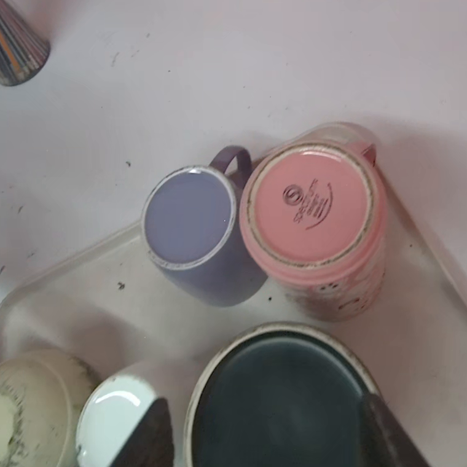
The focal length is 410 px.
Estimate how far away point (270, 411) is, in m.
0.20
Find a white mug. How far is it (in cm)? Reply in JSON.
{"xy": [124, 394], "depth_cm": 23.2}
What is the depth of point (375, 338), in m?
0.30
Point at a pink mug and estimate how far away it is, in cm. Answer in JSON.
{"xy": [312, 218], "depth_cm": 23.5}
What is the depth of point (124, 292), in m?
0.38
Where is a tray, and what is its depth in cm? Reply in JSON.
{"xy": [99, 308], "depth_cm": 37.4}
